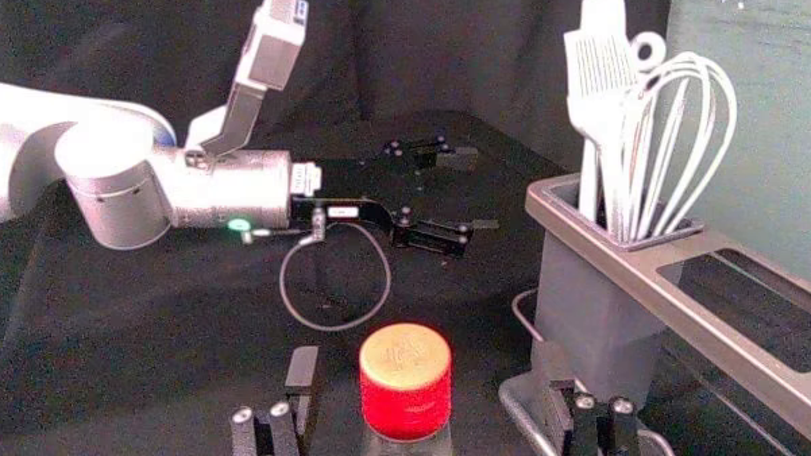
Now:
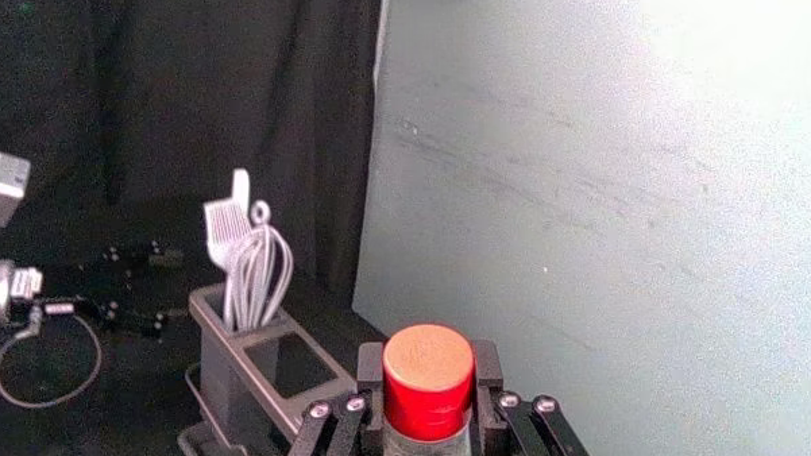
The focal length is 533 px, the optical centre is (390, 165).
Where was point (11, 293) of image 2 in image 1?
[291, 190]
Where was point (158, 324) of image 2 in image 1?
[462, 238]
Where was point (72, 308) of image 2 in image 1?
[356, 212]
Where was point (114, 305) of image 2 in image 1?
[406, 210]
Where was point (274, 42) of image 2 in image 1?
out of view
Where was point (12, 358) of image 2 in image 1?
[292, 271]
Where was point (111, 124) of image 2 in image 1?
[361, 29]
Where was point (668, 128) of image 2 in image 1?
out of view
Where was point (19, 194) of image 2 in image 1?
[298, 41]
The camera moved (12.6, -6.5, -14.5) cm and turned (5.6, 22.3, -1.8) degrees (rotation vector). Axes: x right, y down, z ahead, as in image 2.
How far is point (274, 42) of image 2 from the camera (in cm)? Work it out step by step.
In image 1: out of view, so can't triangulate
Estimated depth ~ 97.3 cm
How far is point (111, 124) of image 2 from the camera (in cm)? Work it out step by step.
In image 1: (361, 29)
Lens distortion: small
With the camera's turn undone = (361, 29) rotated by (-5.6, -22.3, 1.8) degrees = (144, 69)
Shift in y = 69 - 124 = -55 px
Pixels from centre = 69 - 165 = -96 px
Depth = (focal length * move down - pixels from centre * move ahead) / shift = (533 * (-6.5) - (-96) * (-14.5)) / (-55) = (-3464.5 - 1392) / (-55) = -4856.5 / (-55) = 88.3 cm
